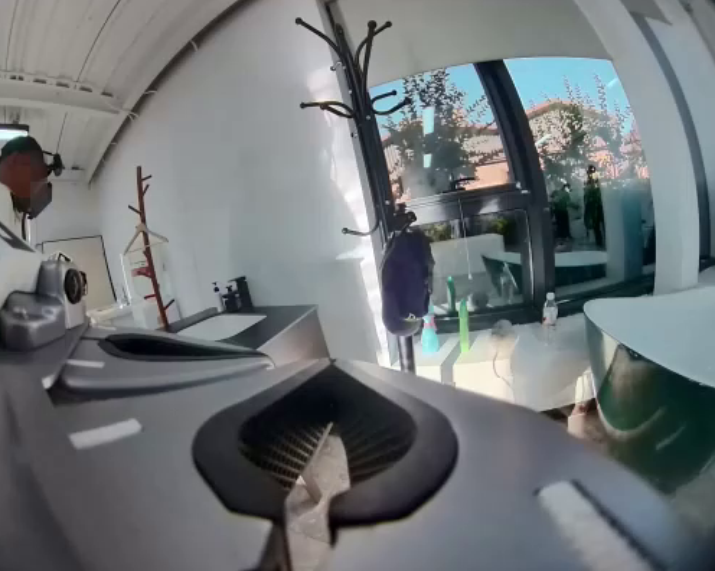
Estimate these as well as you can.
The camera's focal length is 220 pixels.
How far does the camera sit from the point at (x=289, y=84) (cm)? 72.6cm
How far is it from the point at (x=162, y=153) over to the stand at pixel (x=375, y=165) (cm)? 172.2cm
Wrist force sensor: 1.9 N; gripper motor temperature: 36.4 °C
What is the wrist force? 1.9 N
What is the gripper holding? The gripper doesn't appear to be holding anything.
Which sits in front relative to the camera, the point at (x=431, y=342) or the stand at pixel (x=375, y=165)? the stand at pixel (x=375, y=165)
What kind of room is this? A bright, white-walled room with bathroom fixtures
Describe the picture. A wide-angle view over a grey robot gripper shows a white room with a dark coat rack holding a dark cloth item, bottles by a large window, a green and white bathtub on the right, and part of a person at the left edge.
